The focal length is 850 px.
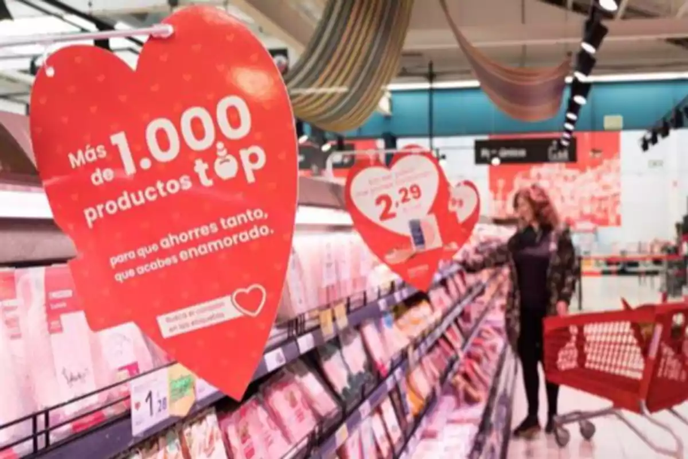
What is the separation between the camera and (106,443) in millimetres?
1192

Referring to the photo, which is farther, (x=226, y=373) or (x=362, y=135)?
(x=362, y=135)

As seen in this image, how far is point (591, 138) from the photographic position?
17172mm

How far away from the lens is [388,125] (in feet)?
58.7

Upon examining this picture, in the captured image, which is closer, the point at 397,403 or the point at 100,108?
the point at 100,108

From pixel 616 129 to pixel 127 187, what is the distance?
1729cm

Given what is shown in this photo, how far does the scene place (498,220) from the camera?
13.6m

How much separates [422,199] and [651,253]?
584 inches

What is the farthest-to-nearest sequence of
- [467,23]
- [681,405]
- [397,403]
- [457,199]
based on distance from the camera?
[467,23], [681,405], [457,199], [397,403]

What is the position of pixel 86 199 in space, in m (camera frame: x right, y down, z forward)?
(-0.34, -0.04, 1.12)

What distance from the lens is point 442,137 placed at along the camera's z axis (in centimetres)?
1778

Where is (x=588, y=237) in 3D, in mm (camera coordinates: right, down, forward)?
(4900, 167, 16938)

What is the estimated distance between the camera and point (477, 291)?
7.21 metres

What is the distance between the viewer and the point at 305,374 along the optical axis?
2.58 m

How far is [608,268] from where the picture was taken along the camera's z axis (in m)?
18.5

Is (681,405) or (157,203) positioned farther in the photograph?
(681,405)

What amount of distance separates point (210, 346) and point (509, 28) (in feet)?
32.6

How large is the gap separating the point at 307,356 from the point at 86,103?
175cm

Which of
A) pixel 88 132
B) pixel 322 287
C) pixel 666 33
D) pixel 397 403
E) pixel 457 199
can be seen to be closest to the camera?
pixel 88 132

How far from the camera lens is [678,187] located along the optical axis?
57.2 feet

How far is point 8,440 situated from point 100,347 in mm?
287

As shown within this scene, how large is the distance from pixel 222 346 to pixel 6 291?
1.16 ft

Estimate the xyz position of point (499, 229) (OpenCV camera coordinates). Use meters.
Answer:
(1.83, 0.00, 9.98)
